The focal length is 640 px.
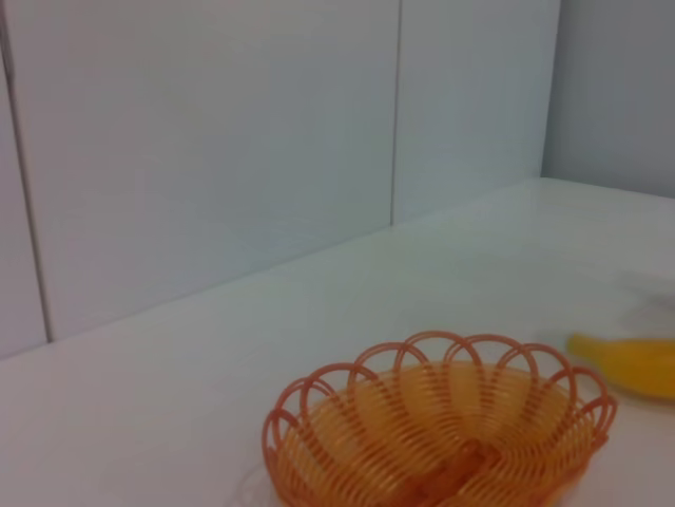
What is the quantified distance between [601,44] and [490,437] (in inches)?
27.19

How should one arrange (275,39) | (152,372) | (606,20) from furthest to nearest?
(606,20) → (275,39) → (152,372)

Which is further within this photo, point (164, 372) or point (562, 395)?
point (164, 372)

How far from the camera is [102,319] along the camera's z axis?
480 mm

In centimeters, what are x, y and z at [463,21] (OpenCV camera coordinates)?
(14.0, -24.8, 68.3)

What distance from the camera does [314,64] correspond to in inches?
21.56

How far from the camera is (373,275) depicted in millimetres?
581

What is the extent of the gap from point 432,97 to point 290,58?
0.212 m

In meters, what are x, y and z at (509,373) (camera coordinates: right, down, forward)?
(0.104, 0.068, 0.376)

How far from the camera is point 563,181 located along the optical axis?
0.924m

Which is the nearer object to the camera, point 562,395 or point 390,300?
point 562,395

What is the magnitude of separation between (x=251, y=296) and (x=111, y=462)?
0.217 meters

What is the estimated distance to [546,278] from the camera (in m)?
0.576

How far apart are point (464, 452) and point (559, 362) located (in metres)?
0.133

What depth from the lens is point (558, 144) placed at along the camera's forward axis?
0.931 metres

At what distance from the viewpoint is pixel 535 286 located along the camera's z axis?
558 millimetres

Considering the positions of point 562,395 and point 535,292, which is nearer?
point 562,395

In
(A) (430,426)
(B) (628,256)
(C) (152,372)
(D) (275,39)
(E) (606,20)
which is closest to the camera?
(A) (430,426)

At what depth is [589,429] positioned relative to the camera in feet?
1.090

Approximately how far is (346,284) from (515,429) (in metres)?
0.238

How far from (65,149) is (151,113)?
65mm

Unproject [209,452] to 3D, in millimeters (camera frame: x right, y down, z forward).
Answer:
(-65, 105, 345)

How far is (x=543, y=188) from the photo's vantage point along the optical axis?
88.1 centimetres
